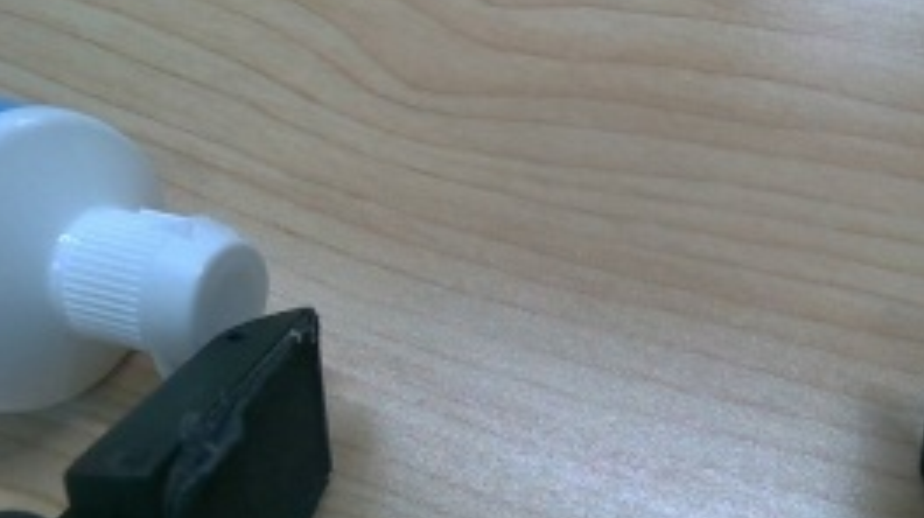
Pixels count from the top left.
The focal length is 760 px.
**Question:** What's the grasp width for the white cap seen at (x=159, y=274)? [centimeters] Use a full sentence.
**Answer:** The true width of the white cap seen at (x=159, y=274) is 2.2 cm.

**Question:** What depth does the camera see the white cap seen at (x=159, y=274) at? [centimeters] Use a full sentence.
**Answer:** The white cap seen at (x=159, y=274) is at a depth of 8.4 cm.

